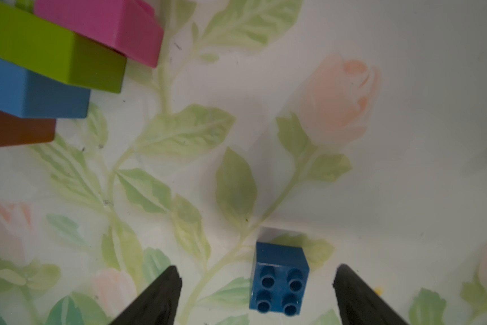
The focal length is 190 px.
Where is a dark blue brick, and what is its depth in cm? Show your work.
Position in the image: (278, 277)
Edge pixels: (253, 276), (306, 282)
Span in pixels = √((306 - 253)² + (282 - 276)²) = 53 px
Real span ≈ 3.2 cm
Distance from the camera = focal length · real span / span in pixels = 190 · 3.2 / 53 = 11.5 cm
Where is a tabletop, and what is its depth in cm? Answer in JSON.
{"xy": [402, 118], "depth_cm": 11.4}
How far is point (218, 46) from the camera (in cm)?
10.5
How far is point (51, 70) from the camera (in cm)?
7.8
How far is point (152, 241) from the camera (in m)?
0.129
